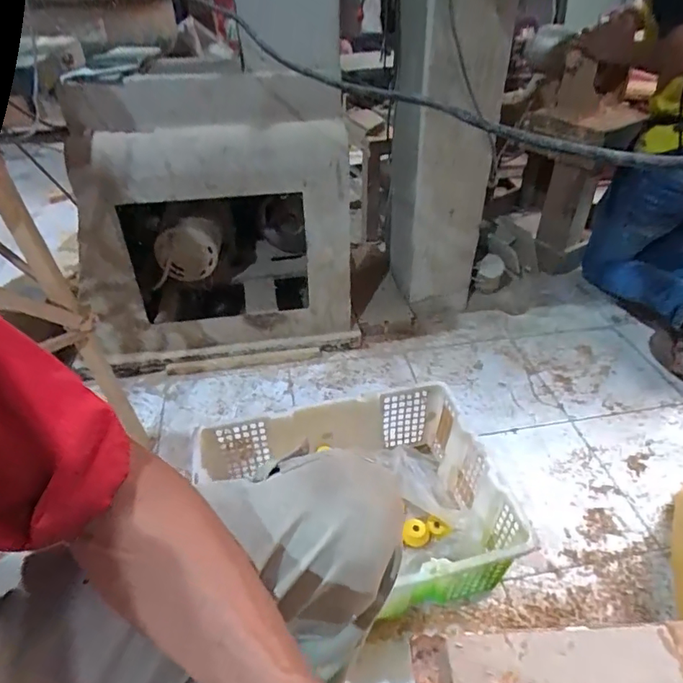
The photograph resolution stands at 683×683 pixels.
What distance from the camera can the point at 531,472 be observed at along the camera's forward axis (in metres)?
0.97

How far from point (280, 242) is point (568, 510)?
98.7 cm

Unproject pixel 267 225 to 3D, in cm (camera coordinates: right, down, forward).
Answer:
(-21.1, -33.1, 139.5)

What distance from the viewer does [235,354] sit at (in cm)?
124.3

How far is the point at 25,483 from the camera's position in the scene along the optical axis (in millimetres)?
258

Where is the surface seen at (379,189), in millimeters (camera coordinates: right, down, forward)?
(141, -567, 1815)

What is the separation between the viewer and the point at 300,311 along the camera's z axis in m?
1.26

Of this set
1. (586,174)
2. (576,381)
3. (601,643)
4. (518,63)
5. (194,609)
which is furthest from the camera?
(518,63)

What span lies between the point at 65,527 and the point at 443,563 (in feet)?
1.72

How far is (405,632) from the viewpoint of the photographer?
2.454 feet

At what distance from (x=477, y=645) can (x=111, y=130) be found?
1096 mm

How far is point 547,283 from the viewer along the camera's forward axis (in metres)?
1.55

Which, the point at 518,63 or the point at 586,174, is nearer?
the point at 586,174

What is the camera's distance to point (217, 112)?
106.2cm

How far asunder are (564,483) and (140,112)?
1145 mm

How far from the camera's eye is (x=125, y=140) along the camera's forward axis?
1.01 meters

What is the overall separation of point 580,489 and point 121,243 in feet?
3.55

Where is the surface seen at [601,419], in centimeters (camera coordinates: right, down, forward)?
(57.3, 17.2, 107.2)

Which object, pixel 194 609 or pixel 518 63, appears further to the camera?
pixel 518 63

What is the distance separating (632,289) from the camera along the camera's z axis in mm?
1401

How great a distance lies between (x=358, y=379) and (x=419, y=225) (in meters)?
0.45

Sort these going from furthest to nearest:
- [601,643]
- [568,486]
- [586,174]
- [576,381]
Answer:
[586,174]
[576,381]
[568,486]
[601,643]

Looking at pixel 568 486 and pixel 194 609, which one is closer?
pixel 194 609
